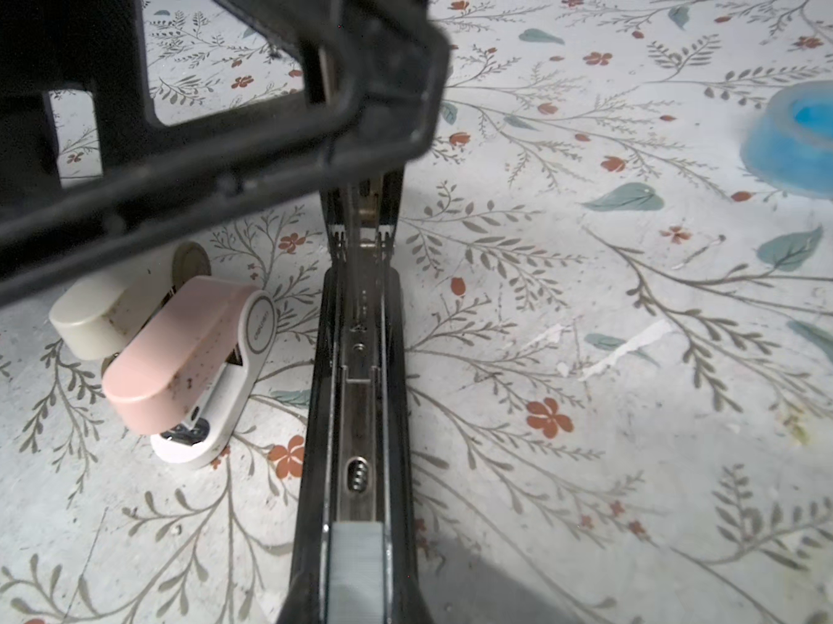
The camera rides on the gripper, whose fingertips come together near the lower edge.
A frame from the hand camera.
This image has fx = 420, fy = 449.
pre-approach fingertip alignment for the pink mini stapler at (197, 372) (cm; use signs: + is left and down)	(4.9, -2.5)
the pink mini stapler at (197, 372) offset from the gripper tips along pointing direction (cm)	5.5
